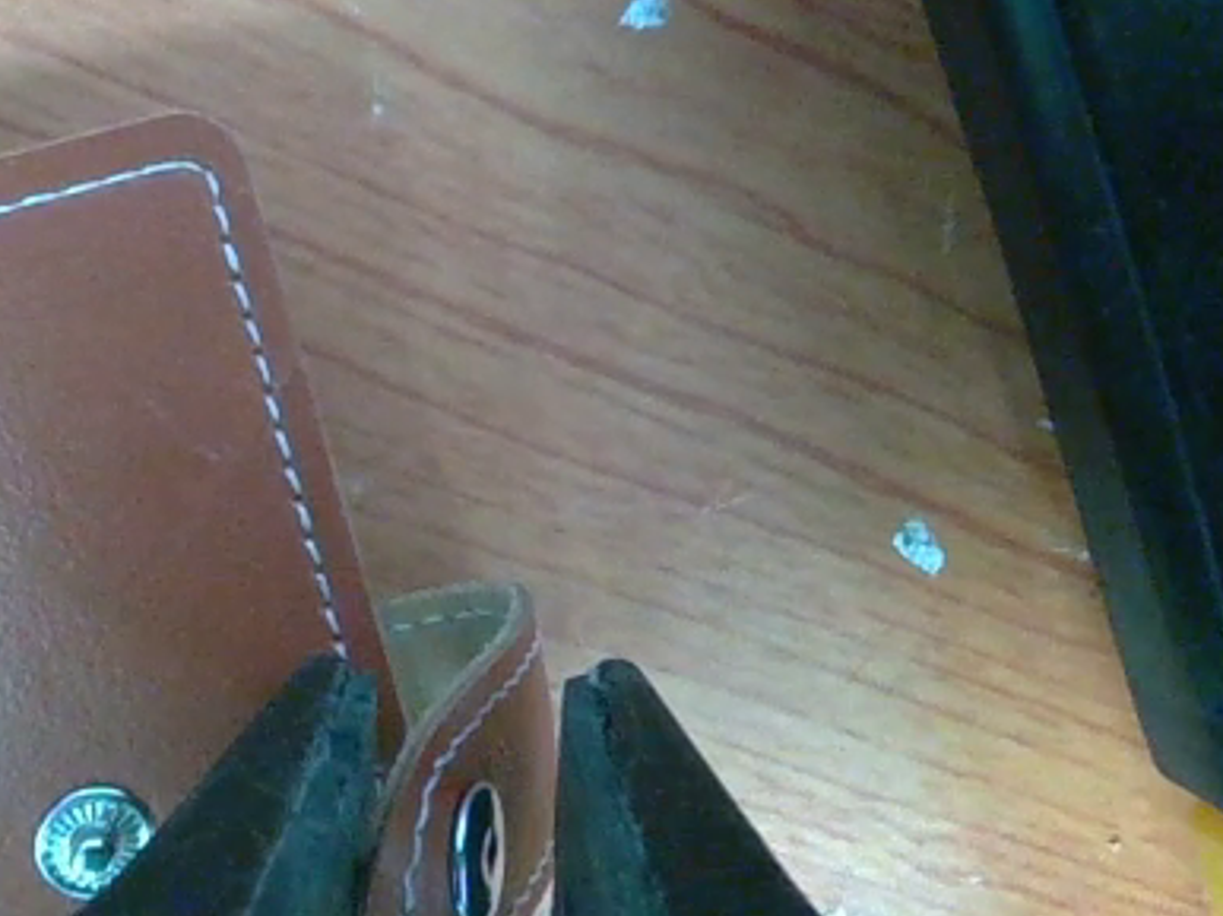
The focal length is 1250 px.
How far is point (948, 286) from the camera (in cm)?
12.2
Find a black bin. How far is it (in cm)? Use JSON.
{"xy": [1164, 106], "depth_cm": 8.4}
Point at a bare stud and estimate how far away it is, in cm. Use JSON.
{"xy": [96, 828], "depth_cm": 10.6}
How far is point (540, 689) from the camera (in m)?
0.11
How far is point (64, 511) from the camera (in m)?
0.10
